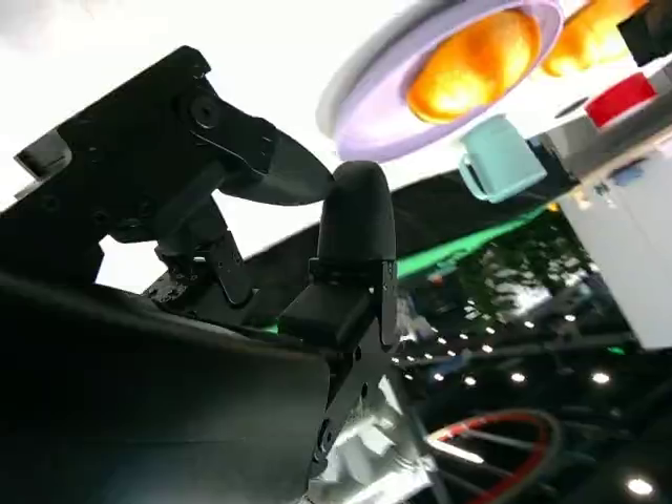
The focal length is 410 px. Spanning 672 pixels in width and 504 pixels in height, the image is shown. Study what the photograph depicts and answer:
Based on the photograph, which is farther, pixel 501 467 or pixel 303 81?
pixel 501 467

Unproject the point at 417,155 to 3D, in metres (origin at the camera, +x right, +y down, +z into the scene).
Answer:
(0.107, -0.133, 0.546)

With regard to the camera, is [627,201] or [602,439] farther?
[602,439]

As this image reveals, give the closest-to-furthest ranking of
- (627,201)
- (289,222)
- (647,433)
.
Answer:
(289,222) < (627,201) < (647,433)

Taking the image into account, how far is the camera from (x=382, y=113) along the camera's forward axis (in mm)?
353

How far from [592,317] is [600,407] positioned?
89.2cm

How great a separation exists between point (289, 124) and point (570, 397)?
4.903 metres

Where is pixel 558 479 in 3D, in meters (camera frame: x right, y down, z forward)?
(2.057, 2.080, 3.784)

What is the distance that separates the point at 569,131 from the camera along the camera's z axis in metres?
2.001

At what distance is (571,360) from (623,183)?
281.8cm

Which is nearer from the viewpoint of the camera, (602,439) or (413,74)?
(413,74)

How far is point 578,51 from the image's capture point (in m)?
0.363

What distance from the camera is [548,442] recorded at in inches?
162.53

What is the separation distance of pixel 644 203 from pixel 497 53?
2.358m

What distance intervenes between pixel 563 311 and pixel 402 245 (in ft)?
13.343

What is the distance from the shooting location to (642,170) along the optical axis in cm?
203.8

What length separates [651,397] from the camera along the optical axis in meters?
3.764

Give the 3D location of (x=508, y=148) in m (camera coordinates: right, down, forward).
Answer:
(0.221, -0.138, 0.526)

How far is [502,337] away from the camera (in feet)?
15.393

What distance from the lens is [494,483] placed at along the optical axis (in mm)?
4176

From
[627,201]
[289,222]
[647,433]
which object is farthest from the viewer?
[647,433]

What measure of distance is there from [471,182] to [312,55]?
1.153 feet

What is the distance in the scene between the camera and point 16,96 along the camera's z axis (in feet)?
0.586
